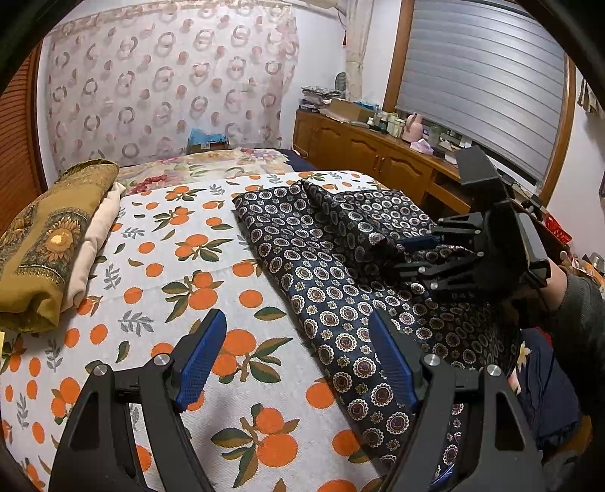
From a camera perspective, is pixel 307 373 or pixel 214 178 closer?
pixel 307 373

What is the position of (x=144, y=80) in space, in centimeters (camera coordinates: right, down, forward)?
(-121.7, -137.7, 115.9)

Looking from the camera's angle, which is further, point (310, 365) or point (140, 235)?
point (140, 235)

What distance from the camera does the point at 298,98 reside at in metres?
1.99

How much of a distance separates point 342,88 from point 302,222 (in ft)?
7.75

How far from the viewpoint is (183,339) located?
0.277 feet

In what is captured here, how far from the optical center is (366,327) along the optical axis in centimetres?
17.7

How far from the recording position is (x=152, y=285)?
0.19 meters

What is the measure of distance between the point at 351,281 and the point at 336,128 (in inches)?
73.30

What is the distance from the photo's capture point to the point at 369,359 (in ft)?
0.50

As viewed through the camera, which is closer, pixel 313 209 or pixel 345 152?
pixel 313 209

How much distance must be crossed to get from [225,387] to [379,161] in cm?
164.4

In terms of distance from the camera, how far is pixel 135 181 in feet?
3.03

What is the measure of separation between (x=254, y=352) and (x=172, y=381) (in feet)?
0.34

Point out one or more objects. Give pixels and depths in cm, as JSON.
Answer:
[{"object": "garment", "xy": [333, 280], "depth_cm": 21.3}, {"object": "bed", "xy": [159, 265], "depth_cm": 20.9}]

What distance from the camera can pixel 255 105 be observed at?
1.81m

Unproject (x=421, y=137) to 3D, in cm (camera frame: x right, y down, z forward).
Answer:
(93.6, -87.5, 141.9)

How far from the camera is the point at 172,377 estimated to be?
65 millimetres
